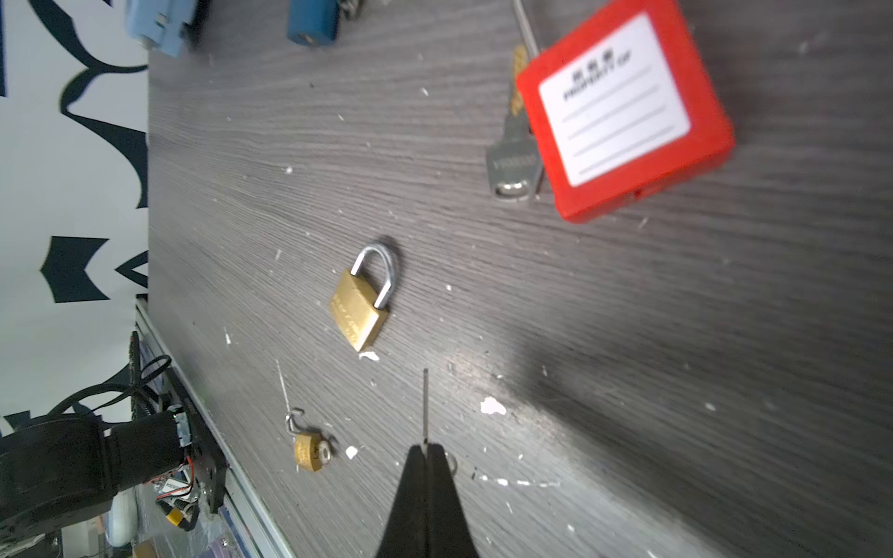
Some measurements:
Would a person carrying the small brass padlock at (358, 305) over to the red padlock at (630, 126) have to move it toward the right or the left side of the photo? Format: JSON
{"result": "right"}
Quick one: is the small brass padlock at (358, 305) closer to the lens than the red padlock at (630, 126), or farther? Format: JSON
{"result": "farther"}
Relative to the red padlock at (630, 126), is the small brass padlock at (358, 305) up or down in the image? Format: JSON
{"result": "down"}
